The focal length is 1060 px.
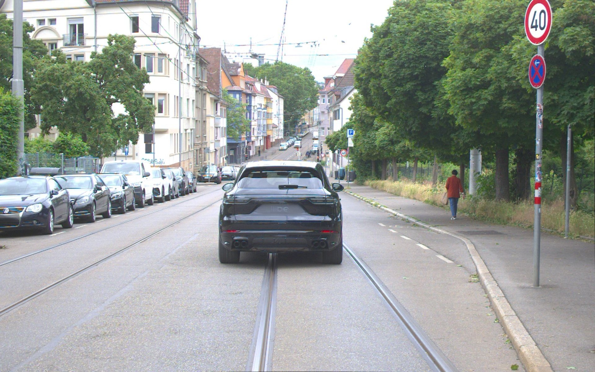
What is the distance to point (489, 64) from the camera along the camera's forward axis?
24137 mm

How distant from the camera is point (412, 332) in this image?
10.4 meters

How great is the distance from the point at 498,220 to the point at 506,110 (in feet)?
25.7

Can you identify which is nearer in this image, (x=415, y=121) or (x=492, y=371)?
(x=492, y=371)

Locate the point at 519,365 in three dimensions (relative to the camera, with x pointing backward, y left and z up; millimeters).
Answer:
(-8676, -1828, -1485)

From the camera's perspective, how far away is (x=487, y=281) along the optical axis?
15133 mm

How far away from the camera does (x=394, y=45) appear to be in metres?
31.4

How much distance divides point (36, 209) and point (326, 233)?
36.3 feet

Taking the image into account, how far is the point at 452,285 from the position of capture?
1472 cm

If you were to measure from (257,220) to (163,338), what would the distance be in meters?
6.09

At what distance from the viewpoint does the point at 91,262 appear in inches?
687

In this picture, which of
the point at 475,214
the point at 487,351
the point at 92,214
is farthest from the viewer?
the point at 475,214

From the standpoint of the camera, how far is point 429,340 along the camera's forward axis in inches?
394

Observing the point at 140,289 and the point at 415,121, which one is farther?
the point at 415,121

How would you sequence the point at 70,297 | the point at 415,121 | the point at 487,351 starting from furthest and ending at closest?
1. the point at 415,121
2. the point at 70,297
3. the point at 487,351

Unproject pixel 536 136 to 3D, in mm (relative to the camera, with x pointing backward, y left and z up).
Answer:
(-30079, -6824, 1275)

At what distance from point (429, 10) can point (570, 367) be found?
76.2 feet

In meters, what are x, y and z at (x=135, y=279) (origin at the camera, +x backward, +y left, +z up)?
(-14.95, 2.25, -1.36)

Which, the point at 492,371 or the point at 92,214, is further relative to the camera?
the point at 92,214

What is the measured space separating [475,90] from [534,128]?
1.59m

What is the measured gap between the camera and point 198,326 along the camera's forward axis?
10.7m

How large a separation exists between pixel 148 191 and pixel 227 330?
32390 mm

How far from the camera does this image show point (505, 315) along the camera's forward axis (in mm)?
11704
